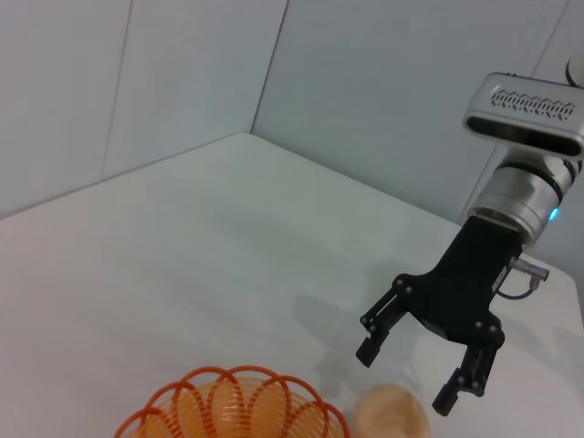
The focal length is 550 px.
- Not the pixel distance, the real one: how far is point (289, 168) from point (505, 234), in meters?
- around 0.522 meters
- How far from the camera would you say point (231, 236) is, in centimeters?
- around 65.3 centimeters
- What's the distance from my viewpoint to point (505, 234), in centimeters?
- around 43.3 centimeters
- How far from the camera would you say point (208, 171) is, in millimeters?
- around 801 millimeters
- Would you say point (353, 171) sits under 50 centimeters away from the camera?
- nope
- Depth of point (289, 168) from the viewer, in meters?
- around 0.919 meters
